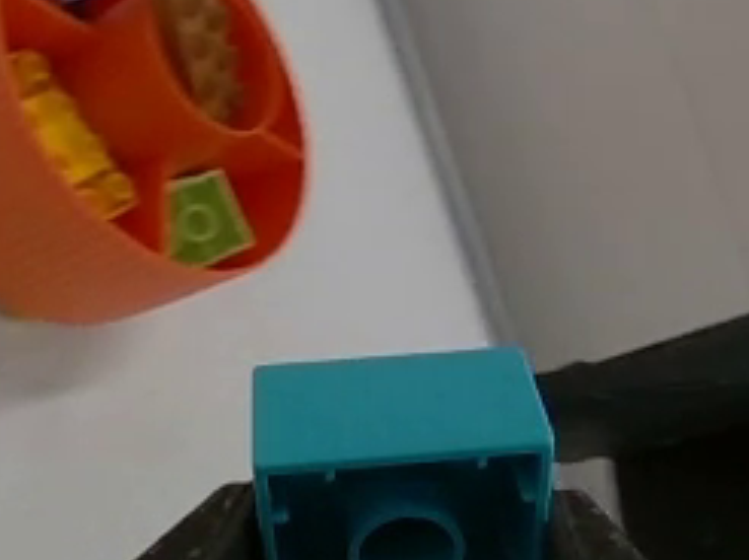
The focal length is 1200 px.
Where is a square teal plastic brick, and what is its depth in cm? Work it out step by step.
Position in the image: (400, 464)
Edge pixels: (261, 521), (549, 494)
Span in the image = √((549 − 261)² + (521 − 494)²) = 289 px
Physical span ≈ 3.1 cm
Distance from the camera = focal length × physical span / span in the image = 1200 × 3.1 / 289 = 12.9 cm
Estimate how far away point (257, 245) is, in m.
0.465
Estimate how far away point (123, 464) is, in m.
0.489
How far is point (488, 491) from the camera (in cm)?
13.6
